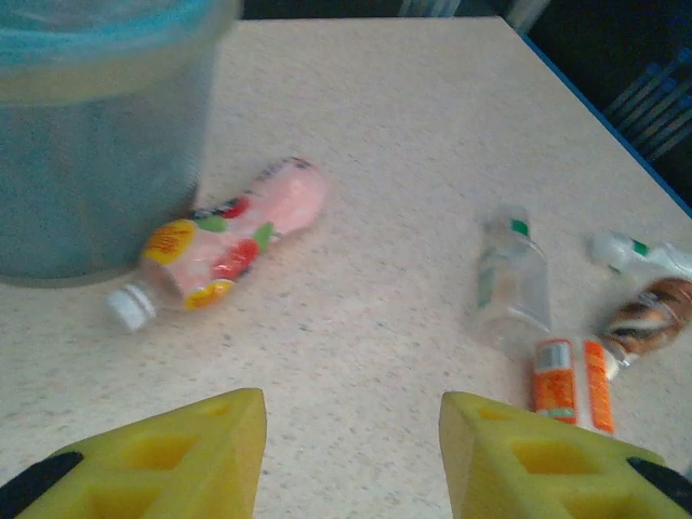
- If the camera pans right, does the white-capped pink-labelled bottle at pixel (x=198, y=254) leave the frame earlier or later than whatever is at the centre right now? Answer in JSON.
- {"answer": "earlier"}
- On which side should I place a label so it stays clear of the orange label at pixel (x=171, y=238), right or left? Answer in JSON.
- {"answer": "right"}
